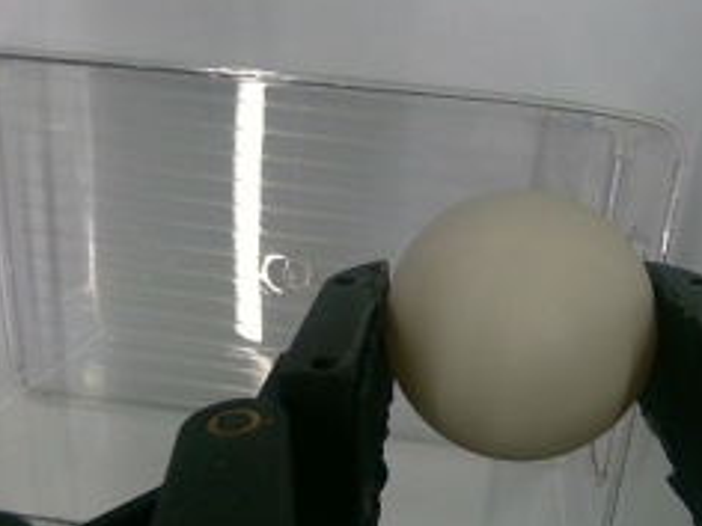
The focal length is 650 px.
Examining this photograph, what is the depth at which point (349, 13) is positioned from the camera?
247mm

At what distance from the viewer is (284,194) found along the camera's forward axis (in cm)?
27.2

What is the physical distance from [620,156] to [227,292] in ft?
0.570

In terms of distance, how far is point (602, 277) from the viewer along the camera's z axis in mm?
74

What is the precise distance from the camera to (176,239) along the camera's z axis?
28.8 cm

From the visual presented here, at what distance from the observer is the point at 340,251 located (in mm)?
274

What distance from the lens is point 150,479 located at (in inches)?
13.02

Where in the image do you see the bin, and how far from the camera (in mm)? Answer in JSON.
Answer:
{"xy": [126, 185], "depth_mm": 286}

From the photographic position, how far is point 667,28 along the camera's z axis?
223mm

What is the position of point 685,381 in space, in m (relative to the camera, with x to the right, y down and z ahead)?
(0.039, 0.014, 0.069)

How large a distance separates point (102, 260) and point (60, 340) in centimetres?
4.7

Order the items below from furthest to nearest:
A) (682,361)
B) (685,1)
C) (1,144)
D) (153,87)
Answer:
(1,144)
(153,87)
(685,1)
(682,361)

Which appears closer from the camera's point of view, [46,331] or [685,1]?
[685,1]

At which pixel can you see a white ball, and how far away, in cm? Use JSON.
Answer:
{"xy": [519, 325], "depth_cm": 7.2}

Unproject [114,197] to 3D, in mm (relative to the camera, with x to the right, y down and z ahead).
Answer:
(-97, -27, 289)

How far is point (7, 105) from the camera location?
28.7cm

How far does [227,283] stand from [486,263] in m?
0.225

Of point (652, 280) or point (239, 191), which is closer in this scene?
point (652, 280)

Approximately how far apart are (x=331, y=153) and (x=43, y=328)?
0.159 metres
